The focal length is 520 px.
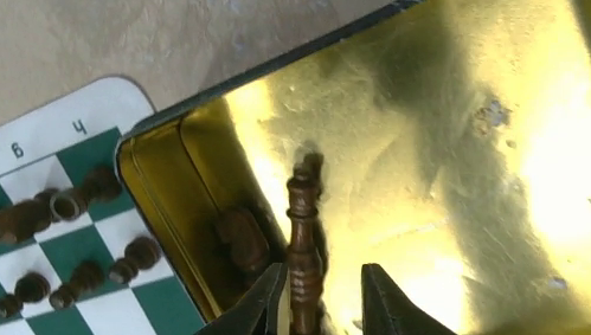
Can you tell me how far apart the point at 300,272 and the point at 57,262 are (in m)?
0.134

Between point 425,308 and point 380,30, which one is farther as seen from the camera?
point 425,308

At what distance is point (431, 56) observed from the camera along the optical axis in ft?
0.627

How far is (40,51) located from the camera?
233 millimetres

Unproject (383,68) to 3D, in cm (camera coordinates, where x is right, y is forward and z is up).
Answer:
(3.3, 19.6, 3.7)

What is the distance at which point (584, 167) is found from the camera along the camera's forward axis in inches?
7.41

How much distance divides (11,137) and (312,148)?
0.143 meters

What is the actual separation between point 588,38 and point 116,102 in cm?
18.7

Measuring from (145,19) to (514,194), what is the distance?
16.3 cm

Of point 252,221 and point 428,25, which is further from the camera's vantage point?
point 252,221

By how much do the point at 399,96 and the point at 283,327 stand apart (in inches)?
4.40

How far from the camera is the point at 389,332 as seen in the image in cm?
9.0

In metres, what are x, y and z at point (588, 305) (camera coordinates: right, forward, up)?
(0.123, 0.203, -0.058)

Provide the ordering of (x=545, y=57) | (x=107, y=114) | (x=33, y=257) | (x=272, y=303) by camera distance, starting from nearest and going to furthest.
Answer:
(x=272, y=303)
(x=545, y=57)
(x=107, y=114)
(x=33, y=257)

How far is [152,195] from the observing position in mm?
187

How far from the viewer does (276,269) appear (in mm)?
139

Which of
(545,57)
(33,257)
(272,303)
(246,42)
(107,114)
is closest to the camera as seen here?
(272,303)

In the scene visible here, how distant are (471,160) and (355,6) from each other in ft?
0.239

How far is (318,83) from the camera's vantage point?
0.204 m

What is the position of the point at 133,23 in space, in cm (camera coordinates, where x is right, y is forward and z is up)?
(-6.5, 21.9, 5.7)

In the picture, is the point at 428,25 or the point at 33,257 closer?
the point at 428,25

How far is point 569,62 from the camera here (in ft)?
0.590

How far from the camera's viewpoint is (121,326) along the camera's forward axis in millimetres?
268
